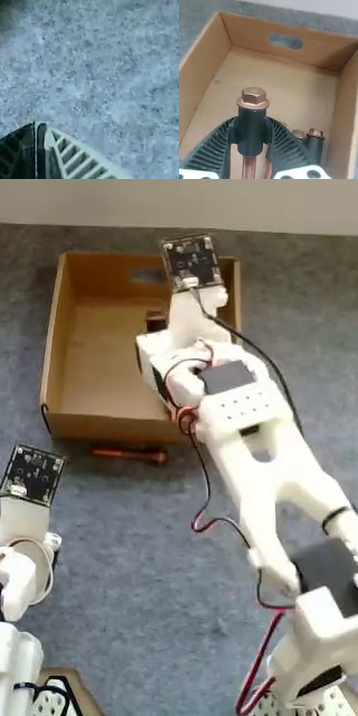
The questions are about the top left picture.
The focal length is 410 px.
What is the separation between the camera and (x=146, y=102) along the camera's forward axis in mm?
141

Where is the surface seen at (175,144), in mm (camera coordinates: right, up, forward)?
(28, -18, 139)

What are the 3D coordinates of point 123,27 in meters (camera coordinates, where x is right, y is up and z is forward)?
(0.012, 0.022, 0.144)

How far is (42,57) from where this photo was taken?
0.476 ft

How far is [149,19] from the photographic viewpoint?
0.143m

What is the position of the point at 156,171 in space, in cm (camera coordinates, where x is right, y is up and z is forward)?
(2.2, -2.7, 13.8)

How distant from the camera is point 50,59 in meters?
0.145

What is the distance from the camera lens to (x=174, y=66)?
0.141 m

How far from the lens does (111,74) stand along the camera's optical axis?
5.61 inches

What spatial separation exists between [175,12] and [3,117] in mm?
71

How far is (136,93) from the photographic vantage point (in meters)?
0.141

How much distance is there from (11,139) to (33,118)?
0.078 ft

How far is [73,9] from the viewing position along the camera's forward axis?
5.74 inches

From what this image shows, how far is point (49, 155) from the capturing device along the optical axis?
11.9 centimetres

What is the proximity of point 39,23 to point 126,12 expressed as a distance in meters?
0.031

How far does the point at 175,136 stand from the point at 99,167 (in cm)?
4.1

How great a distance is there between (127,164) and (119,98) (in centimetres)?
2.2
